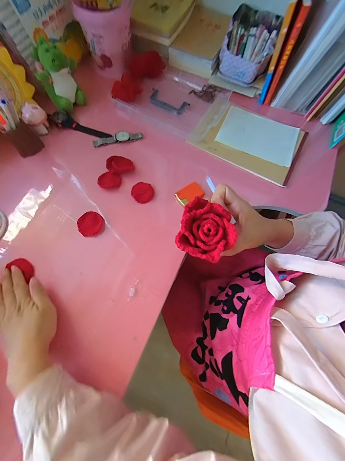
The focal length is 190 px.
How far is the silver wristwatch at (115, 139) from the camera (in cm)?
44.6
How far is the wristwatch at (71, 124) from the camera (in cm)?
45.4
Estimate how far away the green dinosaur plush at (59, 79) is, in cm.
43.5
